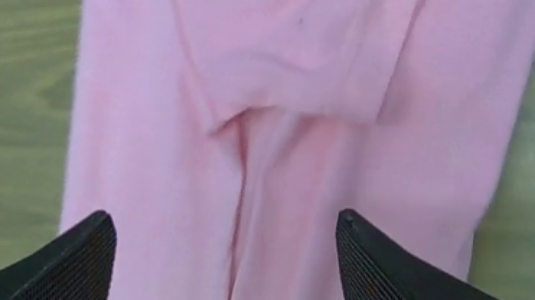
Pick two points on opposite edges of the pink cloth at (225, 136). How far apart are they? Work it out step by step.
True size ~ 21.6 cm
Edge pixels: (72, 125), (504, 157)
Apparent size = sqrt((504 - 72)**2 + (157 - 125)**2) = 433 px
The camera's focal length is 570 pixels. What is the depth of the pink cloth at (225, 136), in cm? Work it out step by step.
Depth = focal length * true size / apparent size = 570 * 21.6 / 433 = 28.4 cm
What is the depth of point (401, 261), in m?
0.105
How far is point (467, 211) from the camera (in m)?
0.235
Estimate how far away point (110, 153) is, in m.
0.301
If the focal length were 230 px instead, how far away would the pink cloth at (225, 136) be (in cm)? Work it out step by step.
Depth = focal length * true size / apparent size = 230 * 21.6 / 433 = 11.5 cm
